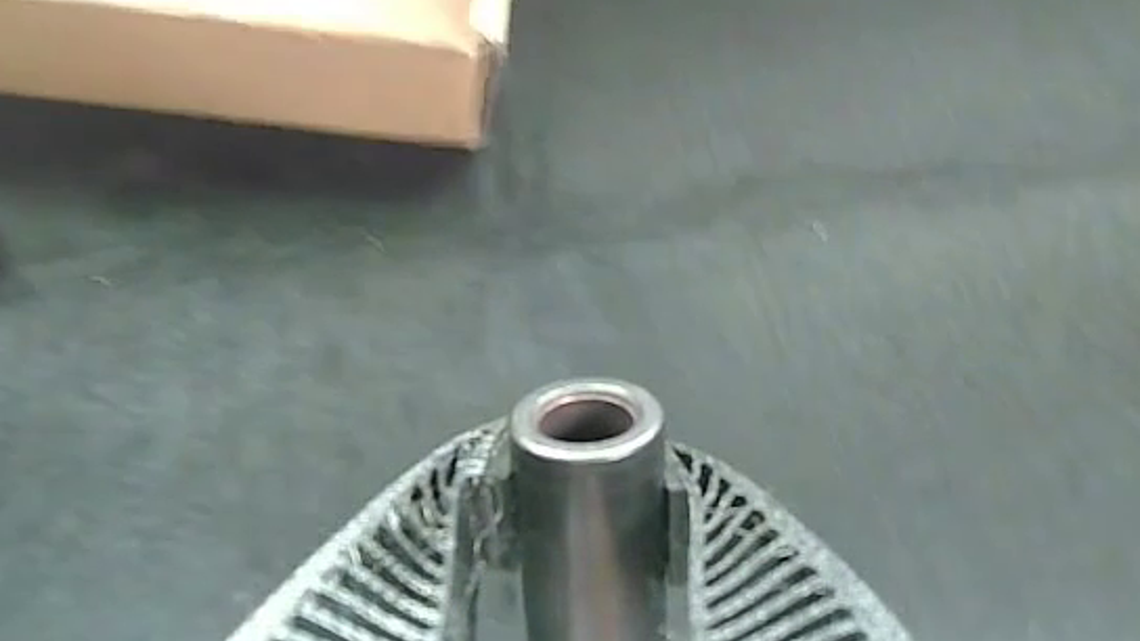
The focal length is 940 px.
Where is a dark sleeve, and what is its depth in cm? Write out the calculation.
Location: (583, 533)
Endpoints: (517, 537), (667, 534)
Size in pixels = √((667 - 517)² + (537 - 534)²) = 150 px
Physical size ≈ 1.9 cm
Depth = focal length · physical size / size in pixels = 940 · 1.9 / 150 = 11.9 cm
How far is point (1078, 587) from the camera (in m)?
0.226
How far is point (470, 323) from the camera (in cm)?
22.7
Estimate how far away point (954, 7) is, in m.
0.315
